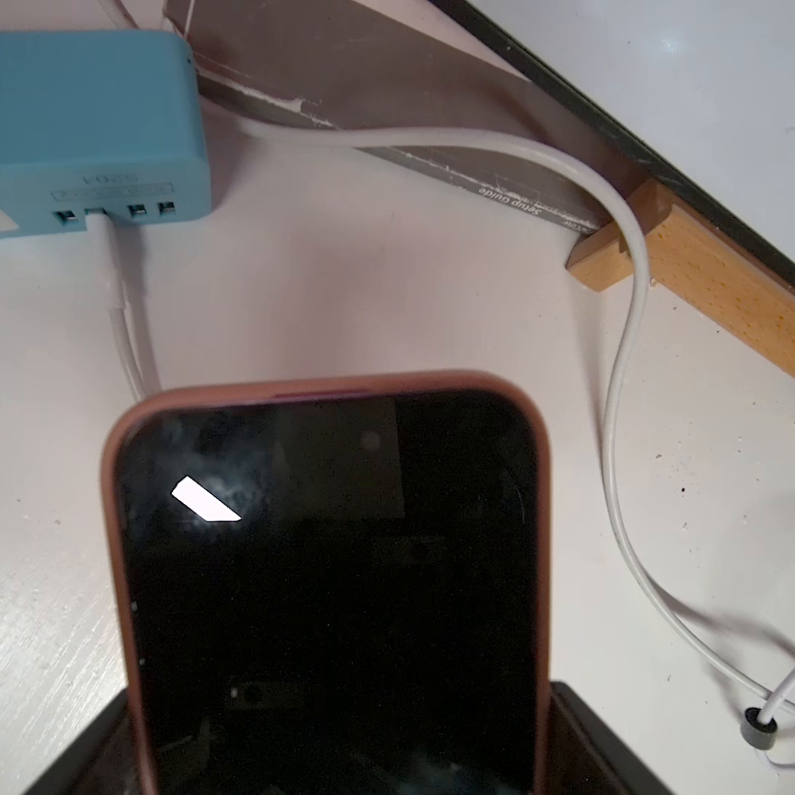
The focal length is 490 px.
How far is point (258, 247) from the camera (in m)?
0.184
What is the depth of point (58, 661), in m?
0.172
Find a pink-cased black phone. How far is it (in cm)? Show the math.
Location: (331, 562)
Endpoints: (119, 621), (548, 620)
Apparent span = sqrt((548 - 119)^2 + (621 - 620)^2) = 429 px
Real span ≈ 7.0 cm
Depth = focal length * real span / apparent span = 490 * 7.0 / 429 = 8.0 cm
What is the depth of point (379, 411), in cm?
7.6
